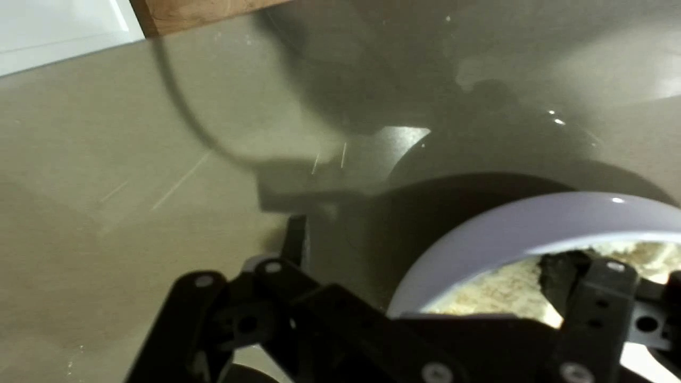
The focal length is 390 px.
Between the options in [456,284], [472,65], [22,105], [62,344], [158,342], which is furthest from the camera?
[62,344]

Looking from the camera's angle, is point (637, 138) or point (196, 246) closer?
point (637, 138)

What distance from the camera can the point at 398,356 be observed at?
0.07 m

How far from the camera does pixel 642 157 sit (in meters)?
0.18

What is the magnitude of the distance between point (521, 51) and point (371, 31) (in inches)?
2.44

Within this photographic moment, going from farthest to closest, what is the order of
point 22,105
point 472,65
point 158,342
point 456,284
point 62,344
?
1. point 62,344
2. point 22,105
3. point 472,65
4. point 456,284
5. point 158,342

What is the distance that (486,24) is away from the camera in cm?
15.6

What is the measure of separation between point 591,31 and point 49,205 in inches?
10.98

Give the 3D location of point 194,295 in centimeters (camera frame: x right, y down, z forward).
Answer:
(-3.8, 2.7, 10.1)

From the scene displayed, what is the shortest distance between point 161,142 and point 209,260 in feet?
0.24

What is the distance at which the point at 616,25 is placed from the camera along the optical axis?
153 millimetres

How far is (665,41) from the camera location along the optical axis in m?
0.15

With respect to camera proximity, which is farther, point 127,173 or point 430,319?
point 127,173

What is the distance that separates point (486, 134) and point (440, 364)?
131 millimetres

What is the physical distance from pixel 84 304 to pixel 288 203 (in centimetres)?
16.2

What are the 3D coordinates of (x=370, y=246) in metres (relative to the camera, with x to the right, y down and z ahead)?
(0.015, 0.029, 0.214)

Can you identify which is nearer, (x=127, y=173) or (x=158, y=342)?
(x=158, y=342)

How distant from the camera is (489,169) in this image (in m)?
0.19

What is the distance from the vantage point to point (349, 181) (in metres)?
0.20

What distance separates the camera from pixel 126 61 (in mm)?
175

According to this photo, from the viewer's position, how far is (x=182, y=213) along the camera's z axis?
213 millimetres

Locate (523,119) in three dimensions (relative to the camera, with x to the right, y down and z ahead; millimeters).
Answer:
(81, -33, 174)

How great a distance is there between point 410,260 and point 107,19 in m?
0.95
